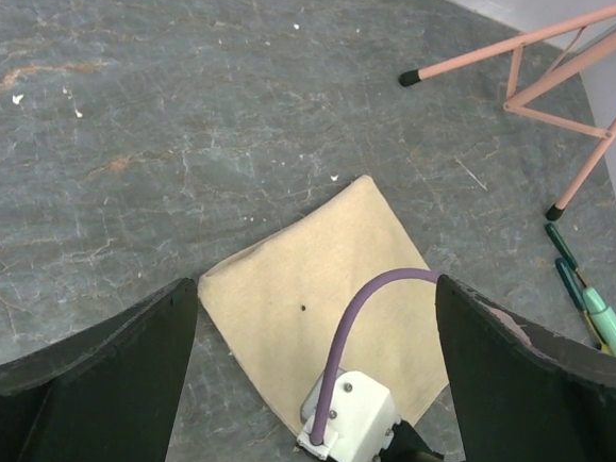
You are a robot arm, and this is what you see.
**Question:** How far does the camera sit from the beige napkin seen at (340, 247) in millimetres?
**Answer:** 504 millimeters

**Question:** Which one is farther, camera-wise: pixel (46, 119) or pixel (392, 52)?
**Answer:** pixel (392, 52)

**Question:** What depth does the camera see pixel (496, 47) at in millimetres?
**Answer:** 561 millimeters

